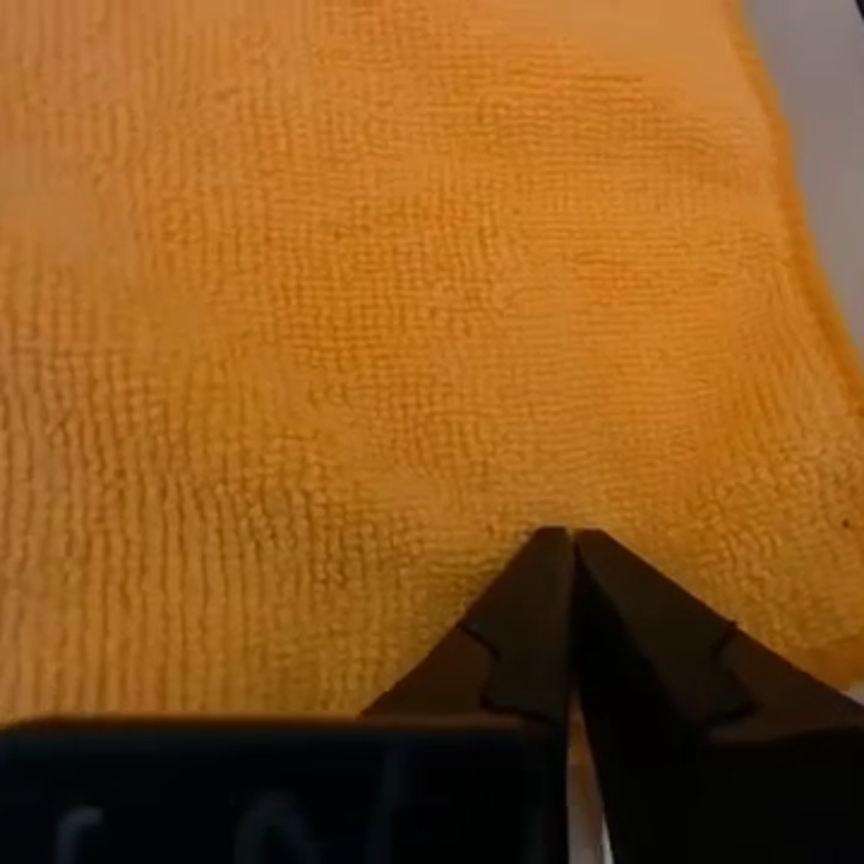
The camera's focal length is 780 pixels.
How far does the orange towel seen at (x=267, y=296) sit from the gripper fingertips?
5.8 cm
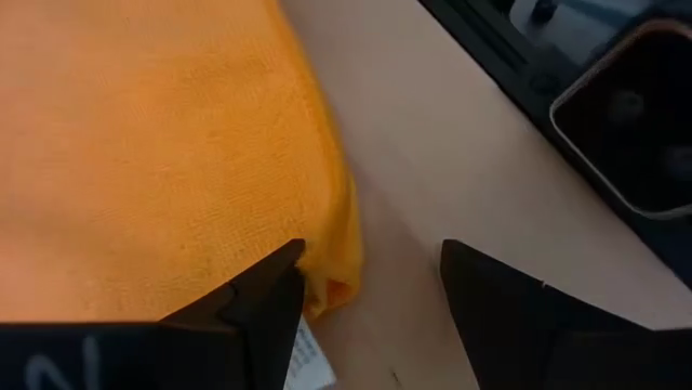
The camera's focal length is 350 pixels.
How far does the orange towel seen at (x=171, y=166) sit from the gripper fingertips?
8.1 cm
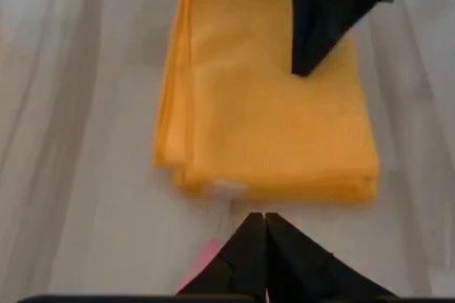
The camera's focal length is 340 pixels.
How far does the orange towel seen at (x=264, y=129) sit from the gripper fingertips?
13.0 cm
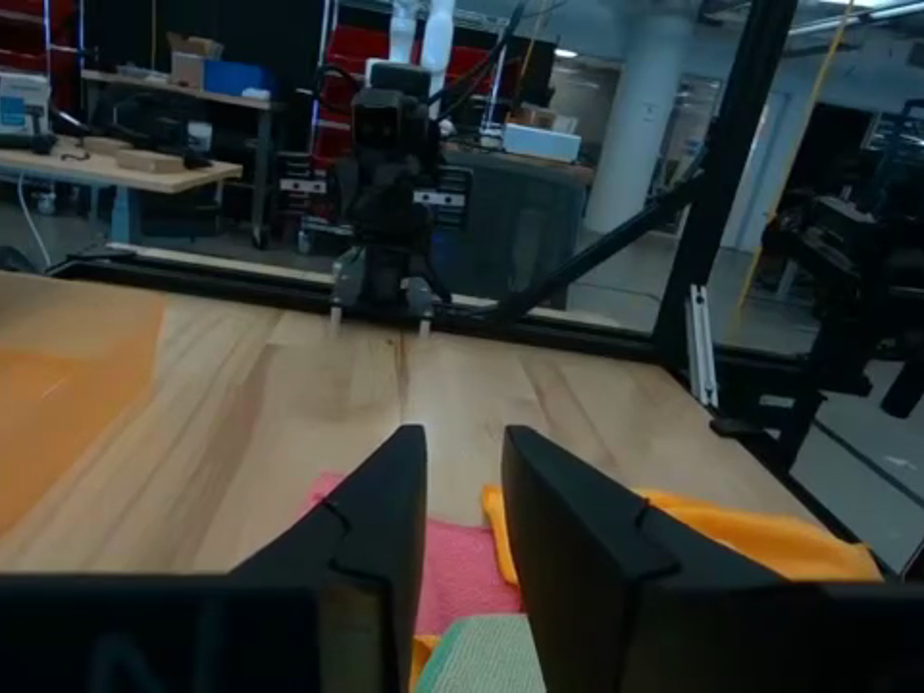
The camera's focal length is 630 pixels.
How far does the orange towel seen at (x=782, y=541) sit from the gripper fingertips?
39.6 cm
